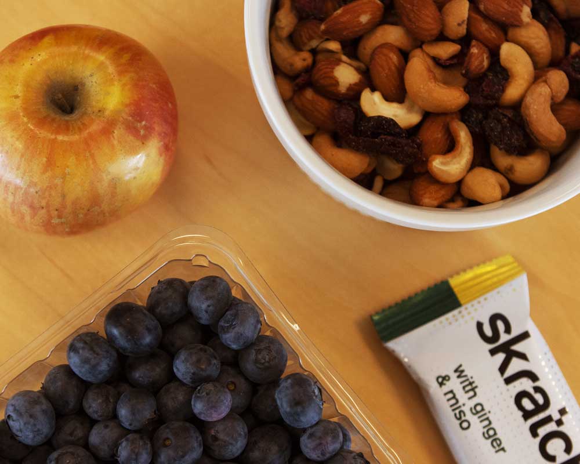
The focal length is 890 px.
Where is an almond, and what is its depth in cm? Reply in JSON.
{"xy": [388, 72], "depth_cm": 31.6}
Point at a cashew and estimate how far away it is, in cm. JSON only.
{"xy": [543, 109], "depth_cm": 30.9}
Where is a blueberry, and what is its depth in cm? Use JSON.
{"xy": [132, 329], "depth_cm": 29.5}
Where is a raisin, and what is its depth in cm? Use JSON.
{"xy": [506, 131], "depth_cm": 31.5}
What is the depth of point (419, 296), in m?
0.355
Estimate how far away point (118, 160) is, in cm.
31.6
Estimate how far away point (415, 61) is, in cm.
31.2
